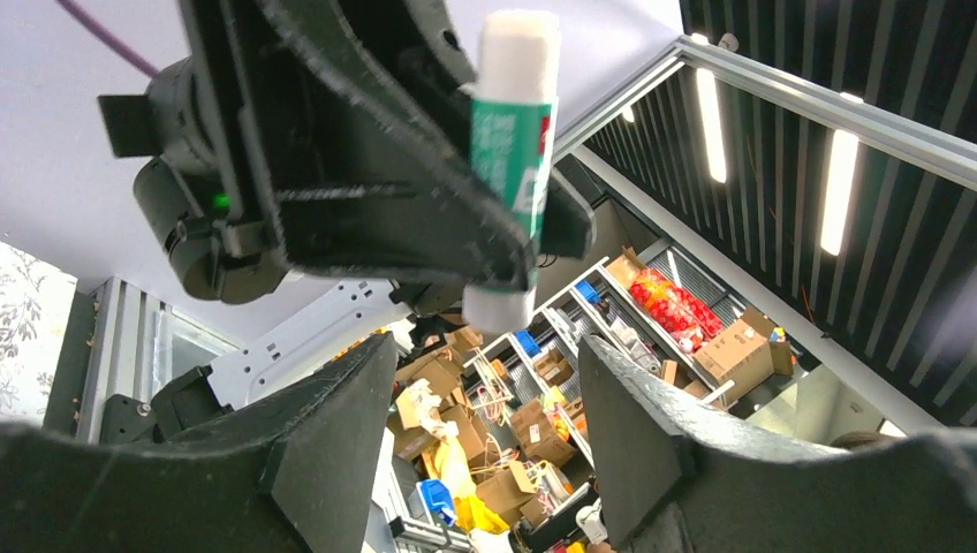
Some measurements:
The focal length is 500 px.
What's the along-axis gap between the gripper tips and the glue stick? 19mm.
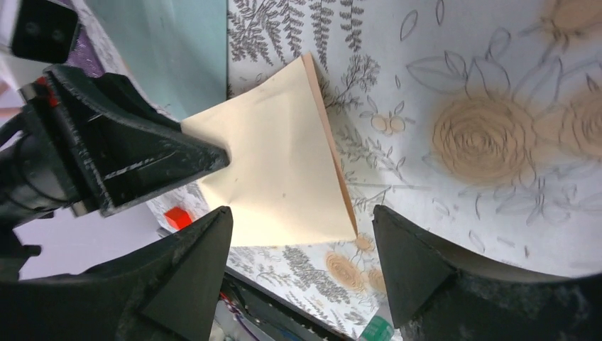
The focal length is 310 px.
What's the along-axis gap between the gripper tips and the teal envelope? 171mm.
